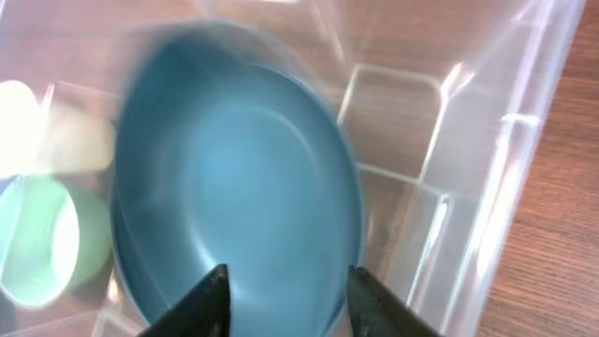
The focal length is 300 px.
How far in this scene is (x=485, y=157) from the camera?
0.207 m

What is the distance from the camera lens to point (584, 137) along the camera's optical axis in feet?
0.629

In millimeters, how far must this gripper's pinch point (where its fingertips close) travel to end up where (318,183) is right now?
111

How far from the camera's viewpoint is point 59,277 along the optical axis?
292mm

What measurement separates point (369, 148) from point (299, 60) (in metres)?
0.096

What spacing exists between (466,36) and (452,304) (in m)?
0.190

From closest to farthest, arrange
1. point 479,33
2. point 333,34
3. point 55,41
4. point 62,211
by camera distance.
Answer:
point 479,33
point 333,34
point 62,211
point 55,41

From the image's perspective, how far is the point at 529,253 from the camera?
0.638 ft

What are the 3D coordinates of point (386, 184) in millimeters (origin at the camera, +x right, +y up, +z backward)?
(66, -13, -225)

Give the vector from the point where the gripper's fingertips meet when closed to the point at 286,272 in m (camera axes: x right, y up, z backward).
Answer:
(-0.007, -0.037, -0.111)

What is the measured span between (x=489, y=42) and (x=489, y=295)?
0.571 feet

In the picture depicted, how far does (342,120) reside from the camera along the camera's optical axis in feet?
0.788

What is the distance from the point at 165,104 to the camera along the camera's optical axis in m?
0.222

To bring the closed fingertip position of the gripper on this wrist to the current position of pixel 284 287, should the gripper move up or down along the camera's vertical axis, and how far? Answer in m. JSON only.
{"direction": "down", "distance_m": 0.046}

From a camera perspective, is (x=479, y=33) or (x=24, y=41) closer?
(x=479, y=33)

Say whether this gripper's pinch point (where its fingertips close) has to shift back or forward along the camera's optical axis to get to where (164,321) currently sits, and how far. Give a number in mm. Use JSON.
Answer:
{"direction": "back", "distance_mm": 36}

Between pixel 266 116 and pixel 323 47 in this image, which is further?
pixel 323 47

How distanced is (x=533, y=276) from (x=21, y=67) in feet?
1.817

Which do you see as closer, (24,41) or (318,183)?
(318,183)

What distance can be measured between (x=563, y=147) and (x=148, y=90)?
28.3cm

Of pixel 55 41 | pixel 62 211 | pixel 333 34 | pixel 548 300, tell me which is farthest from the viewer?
pixel 55 41

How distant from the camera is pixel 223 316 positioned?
8.2cm

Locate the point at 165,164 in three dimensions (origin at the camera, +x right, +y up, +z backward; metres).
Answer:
(-0.102, 0.002, -0.236)

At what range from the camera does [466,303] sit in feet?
0.665

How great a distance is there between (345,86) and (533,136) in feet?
0.437

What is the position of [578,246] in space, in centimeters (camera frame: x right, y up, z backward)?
(17.5, -4.9, -18.7)

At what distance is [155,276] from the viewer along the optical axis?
220 mm
